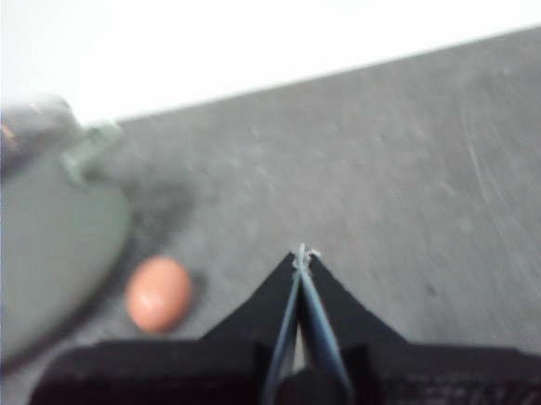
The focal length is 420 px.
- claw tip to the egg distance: 212 millimetres
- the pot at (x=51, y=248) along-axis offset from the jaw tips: 155 millimetres
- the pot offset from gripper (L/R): left by 185 millimetres
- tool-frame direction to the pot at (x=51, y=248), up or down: down
